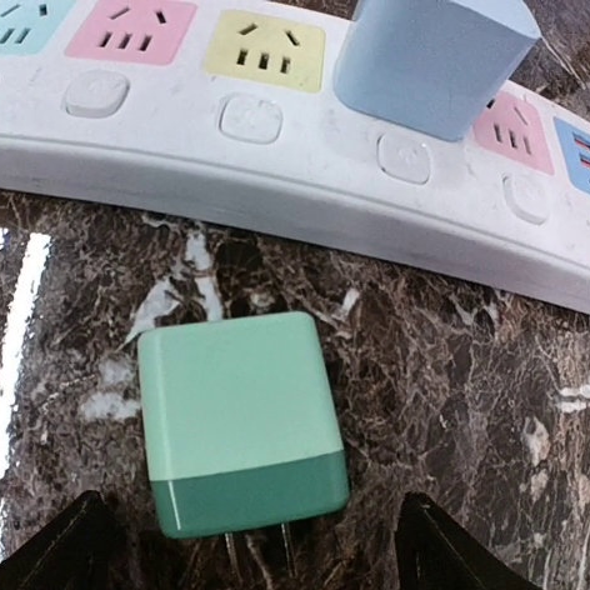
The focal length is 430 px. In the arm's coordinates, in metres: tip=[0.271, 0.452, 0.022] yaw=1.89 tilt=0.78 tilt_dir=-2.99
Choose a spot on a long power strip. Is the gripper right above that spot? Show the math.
Long power strip: pixel (198, 111)
Spot straight below the gripper: (256, 518)
Gap right in the picture ≈ -0.018 m
Gap up in the picture ≈ 0.096 m
Picture right, in the arm's axes = (cos(yaw), sin(yaw)) = (cos(1.89), sin(1.89)) = (-0.314, 0.949)
Picture up, in the arm's axes = (-sin(yaw), cos(yaw)) = (-0.949, -0.314)
Move = gap right · picture right + gap up · picture up = -0.018 · (-0.314, 0.949) + 0.096 · (-0.949, -0.314) = (-0.085, -0.047) m
New position = tip + move = (0.271, 0.452) + (-0.085, -0.047) = (0.186, 0.405) m
Length of the move = √((-0.085)² + (-0.047)²) = 0.097 m
Lined up (within 0.02 m)? 0.097 ≥ 0.02, so no
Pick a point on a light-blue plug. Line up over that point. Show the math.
Light-blue plug: pixel (423, 65)
Spot straight below the gripper: (256, 518)
Gap right in the picture ≈ 0.035 m
Gap up in the picture ≈ 0.101 m
Picture right, in the arm's axes = (cos(yaw), sin(yaw)) = (cos(1.89), sin(1.89)) = (-0.314, 0.949)
Picture up, in the arm's axes = (-sin(yaw), cos(yaw)) = (-0.949, -0.314)
Move = gap right · picture right + gap up · picture up = 0.035 · (-0.314, 0.949) + 0.101 · (-0.949, -0.314) = (-0.107, 0.002) m
New position = tip + move = (0.271, 0.452) + (-0.107, 0.002) = (0.164, 0.454) m
Length of the move = √((-0.107)² + 0.002²) = 0.107 m
Lined up already (within 0.02 m)? 0.107 ≥ 0.02, so no
